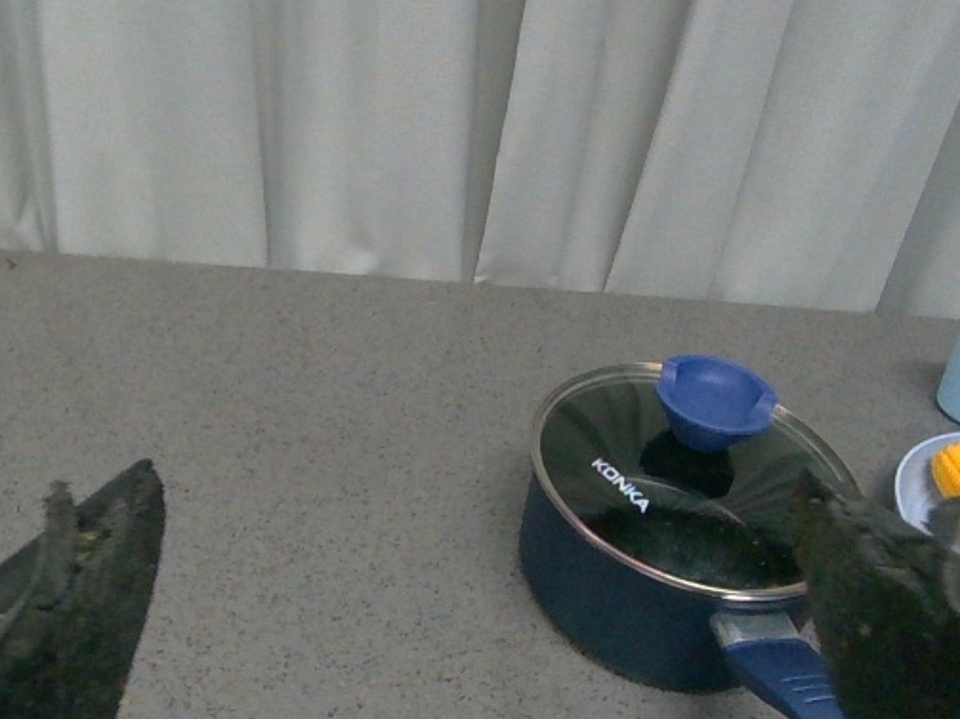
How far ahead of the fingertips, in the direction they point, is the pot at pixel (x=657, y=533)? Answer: Something like 18.6 cm.
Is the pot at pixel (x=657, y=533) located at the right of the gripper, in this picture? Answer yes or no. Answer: Yes
